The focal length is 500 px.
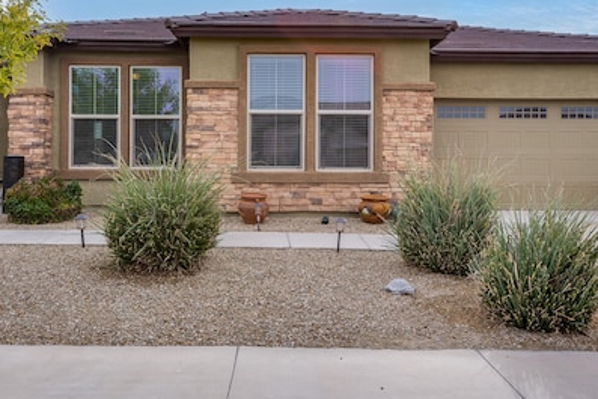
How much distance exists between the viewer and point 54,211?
9.55 meters

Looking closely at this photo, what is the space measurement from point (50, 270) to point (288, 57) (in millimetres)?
6315

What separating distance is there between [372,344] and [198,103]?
7286mm

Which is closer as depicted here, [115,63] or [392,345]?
[392,345]

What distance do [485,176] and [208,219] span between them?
3.49 meters

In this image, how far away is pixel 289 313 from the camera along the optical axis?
465cm

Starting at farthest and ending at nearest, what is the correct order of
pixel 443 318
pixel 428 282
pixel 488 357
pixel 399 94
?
pixel 399 94 > pixel 428 282 > pixel 443 318 > pixel 488 357

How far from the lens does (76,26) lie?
12154 millimetres

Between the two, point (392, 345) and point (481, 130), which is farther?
point (481, 130)

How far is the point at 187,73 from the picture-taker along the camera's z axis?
11158mm

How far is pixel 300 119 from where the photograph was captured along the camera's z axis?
33.7 ft

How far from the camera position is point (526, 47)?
38.9 ft

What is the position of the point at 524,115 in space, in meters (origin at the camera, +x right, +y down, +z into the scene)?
(5.37, -2.03, 12.03)

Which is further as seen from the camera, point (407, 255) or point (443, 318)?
point (407, 255)

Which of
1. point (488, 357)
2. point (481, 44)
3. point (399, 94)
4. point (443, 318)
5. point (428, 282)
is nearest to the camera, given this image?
point (488, 357)

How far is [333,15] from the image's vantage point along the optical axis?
11.2 m

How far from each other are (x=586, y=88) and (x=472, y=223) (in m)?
7.95

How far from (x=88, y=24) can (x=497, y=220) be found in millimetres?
11238

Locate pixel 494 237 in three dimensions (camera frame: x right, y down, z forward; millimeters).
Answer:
(1854, 347, 4871)

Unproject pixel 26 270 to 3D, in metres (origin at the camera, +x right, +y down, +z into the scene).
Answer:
(-3.20, 0.82, 5.88)

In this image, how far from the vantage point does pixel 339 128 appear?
10347mm

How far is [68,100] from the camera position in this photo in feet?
36.2

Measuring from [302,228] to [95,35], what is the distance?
262 inches
